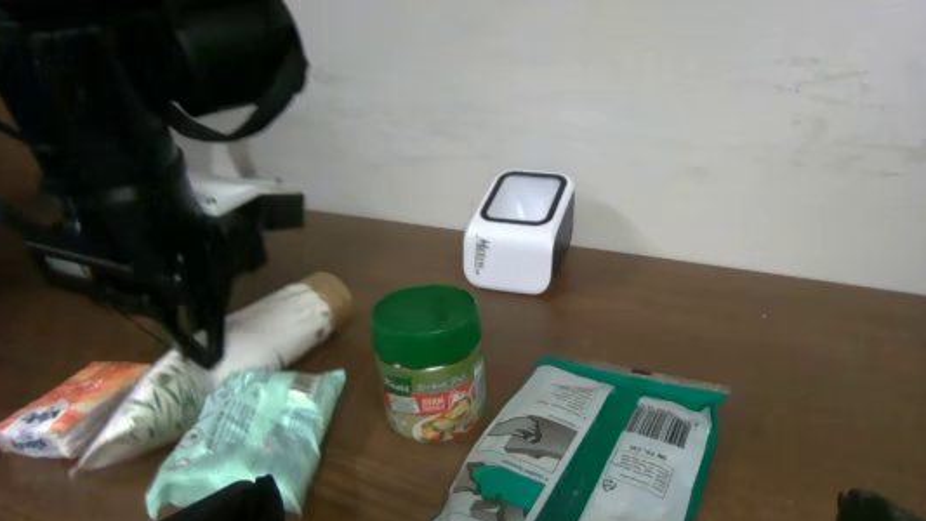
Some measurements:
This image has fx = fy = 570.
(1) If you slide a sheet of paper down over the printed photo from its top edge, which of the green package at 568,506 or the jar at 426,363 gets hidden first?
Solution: the jar
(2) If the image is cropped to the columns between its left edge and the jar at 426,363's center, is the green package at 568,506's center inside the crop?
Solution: no
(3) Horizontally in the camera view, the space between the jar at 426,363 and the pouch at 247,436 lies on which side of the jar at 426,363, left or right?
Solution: left
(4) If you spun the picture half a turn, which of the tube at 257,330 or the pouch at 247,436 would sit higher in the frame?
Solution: the pouch
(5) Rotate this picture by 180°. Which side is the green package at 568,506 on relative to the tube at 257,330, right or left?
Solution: left
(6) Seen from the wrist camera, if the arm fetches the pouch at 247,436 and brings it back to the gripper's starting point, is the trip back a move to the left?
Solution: no
